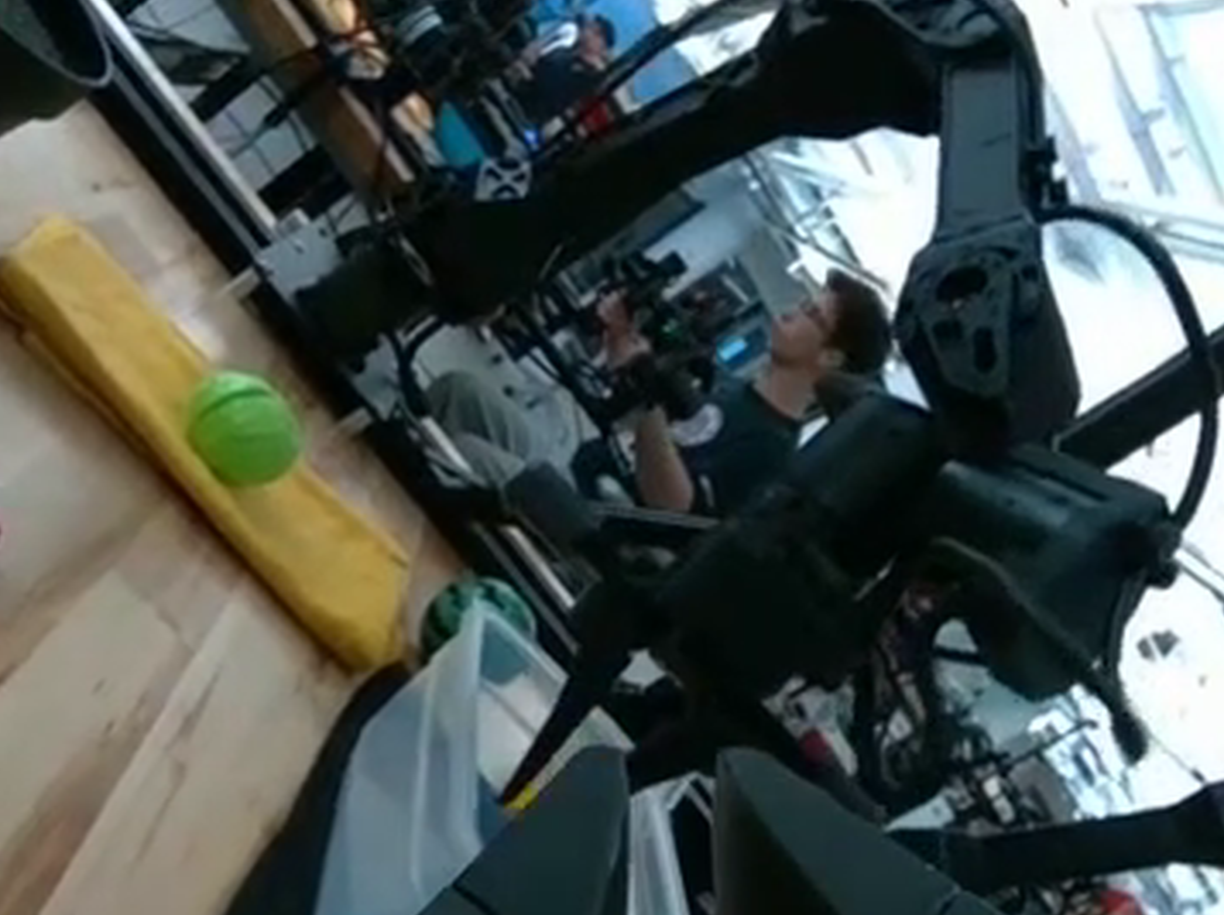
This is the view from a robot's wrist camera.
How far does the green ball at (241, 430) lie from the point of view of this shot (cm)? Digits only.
49
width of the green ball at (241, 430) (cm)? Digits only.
5
